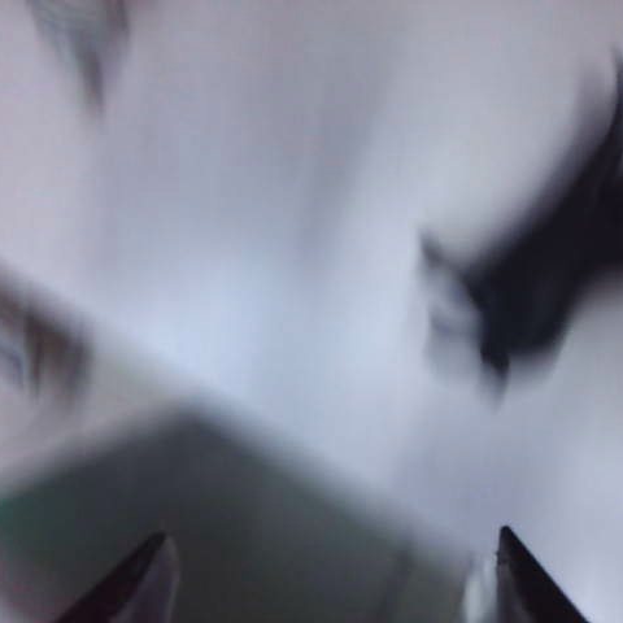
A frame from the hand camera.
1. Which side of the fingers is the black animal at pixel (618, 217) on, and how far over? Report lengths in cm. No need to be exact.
It comes to 5 cm right.
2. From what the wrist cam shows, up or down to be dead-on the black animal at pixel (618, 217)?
Up, in the image.
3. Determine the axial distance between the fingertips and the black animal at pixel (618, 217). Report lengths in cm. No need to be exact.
The black animal at pixel (618, 217): 5 cm.
